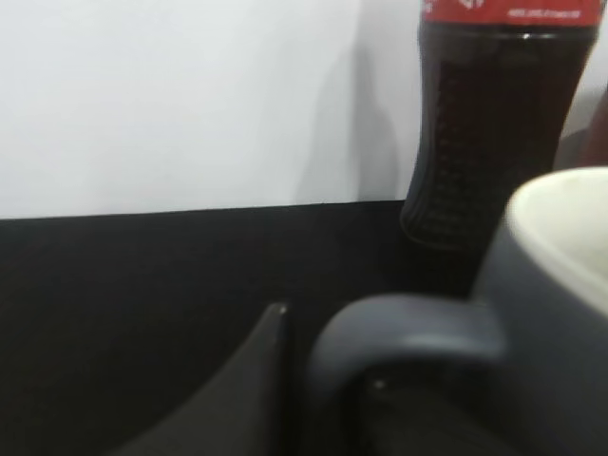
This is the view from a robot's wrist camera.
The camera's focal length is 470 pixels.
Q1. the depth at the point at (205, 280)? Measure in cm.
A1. 20.7 centimetres

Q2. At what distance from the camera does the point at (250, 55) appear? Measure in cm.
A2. 23.8 centimetres

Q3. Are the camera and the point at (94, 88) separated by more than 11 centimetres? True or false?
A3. true

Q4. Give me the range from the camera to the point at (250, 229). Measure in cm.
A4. 25.1 centimetres

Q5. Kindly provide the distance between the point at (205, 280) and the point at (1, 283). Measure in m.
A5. 0.088 metres

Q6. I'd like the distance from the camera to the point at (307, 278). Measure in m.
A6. 0.209 metres

